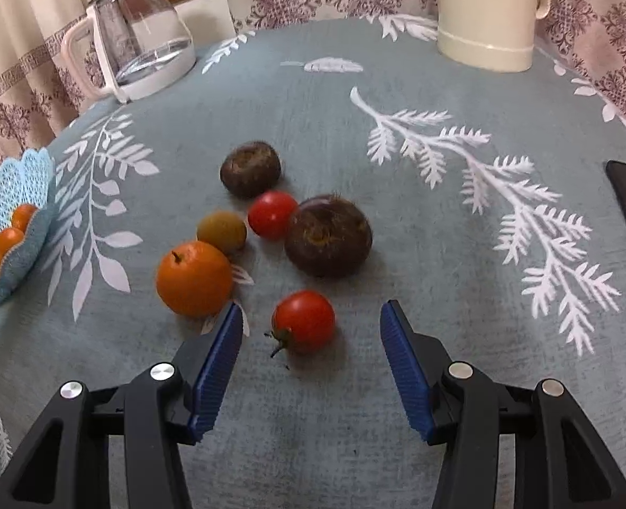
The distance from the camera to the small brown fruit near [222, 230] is 18 centimeters.
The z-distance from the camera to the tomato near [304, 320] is 13 centimeters.
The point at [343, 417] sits 13 centimeters from the camera.
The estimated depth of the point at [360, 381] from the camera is 13 centimeters.
